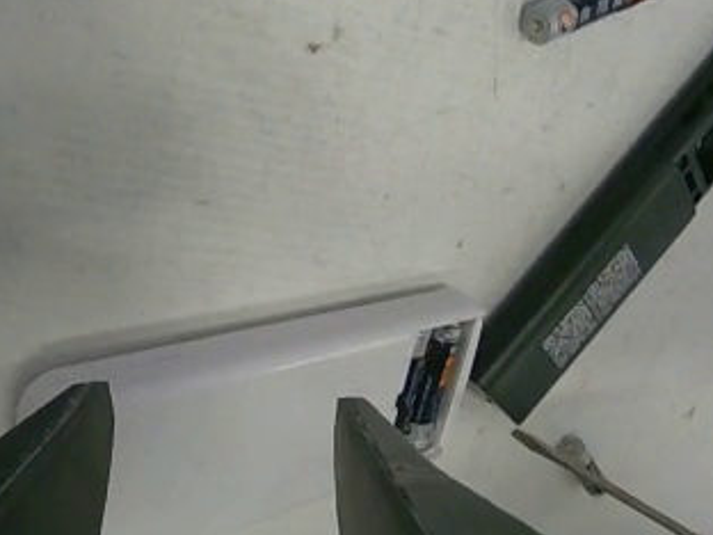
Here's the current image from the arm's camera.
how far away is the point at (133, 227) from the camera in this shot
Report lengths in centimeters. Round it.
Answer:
That's 19 cm.
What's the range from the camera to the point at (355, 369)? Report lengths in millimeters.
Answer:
It's roughly 230 mm from the lens.
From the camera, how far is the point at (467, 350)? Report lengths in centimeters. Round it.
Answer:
26 cm.
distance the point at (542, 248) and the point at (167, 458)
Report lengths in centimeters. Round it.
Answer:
It comes to 14 cm.
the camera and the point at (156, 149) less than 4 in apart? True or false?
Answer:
false
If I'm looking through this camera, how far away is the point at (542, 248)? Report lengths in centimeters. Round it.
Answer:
That's 28 cm.
